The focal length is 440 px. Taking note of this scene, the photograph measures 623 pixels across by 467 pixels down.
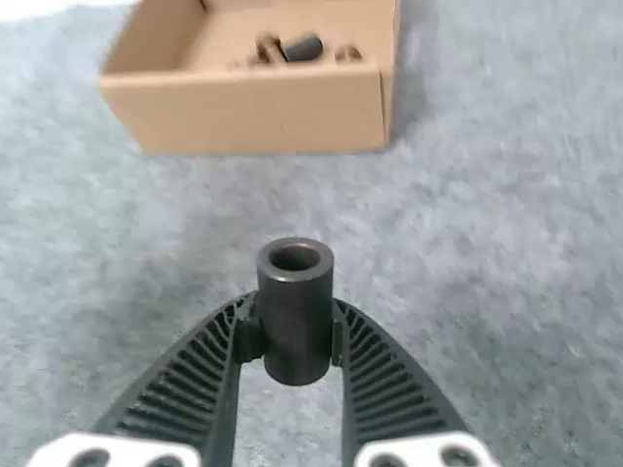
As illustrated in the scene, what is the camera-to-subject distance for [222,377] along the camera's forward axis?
98 mm

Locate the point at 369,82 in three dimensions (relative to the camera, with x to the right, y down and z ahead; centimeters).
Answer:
(3.3, -8.5, 25.1)

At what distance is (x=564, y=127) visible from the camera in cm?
28.2

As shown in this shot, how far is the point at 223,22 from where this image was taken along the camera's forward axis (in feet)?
1.36

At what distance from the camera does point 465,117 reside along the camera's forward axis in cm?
30.3

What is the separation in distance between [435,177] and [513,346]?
11.4cm

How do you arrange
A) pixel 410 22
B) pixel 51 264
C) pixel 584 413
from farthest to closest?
pixel 410 22 > pixel 51 264 > pixel 584 413

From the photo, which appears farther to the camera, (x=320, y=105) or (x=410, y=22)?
(x=410, y=22)

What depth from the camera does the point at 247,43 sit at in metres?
0.39

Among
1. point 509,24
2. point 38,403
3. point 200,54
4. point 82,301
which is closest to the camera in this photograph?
point 38,403

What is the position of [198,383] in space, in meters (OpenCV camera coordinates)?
(-0.024, 0.032, 0.095)

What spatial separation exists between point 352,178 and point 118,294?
0.552 feet

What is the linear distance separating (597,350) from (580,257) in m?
0.05

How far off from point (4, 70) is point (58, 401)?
37.0cm

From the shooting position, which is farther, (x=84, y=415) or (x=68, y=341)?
(x=68, y=341)

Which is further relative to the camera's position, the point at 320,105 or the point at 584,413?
the point at 320,105

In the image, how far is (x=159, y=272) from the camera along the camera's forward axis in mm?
286

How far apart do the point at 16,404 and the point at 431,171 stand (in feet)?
0.94

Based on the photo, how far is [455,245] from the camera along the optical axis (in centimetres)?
25.5

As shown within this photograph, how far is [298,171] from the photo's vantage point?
0.31 metres

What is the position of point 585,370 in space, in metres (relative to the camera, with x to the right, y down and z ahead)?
(0.131, 0.065, 0.209)

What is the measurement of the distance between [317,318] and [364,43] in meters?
0.30

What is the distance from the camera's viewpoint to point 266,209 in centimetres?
29.6
